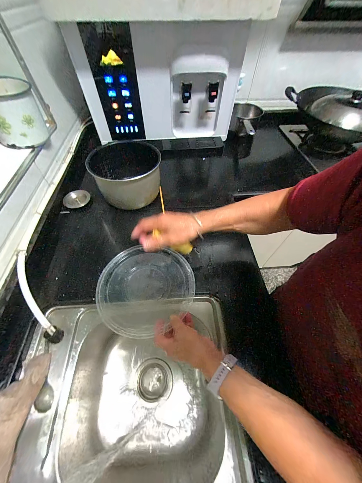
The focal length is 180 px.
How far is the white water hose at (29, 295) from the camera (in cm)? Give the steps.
Edge pixels: (19, 251), (51, 336)
Actual span ≈ 20.4 cm
Span in pixels = √((51 - 19)² + (336 - 251)²) = 91 px
Distance from the camera = focal length · actual span / span in pixels = 180 · 20.4 / 91 = 40.4 cm
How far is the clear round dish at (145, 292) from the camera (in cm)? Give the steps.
Edge pixels: (95, 292), (195, 292)
Actual span ≈ 26.0 cm
Span in pixels = 195 - 95 = 100 px
Distance from the camera = focal length · actual span / span in pixels = 180 · 26.0 / 100 = 46.8 cm
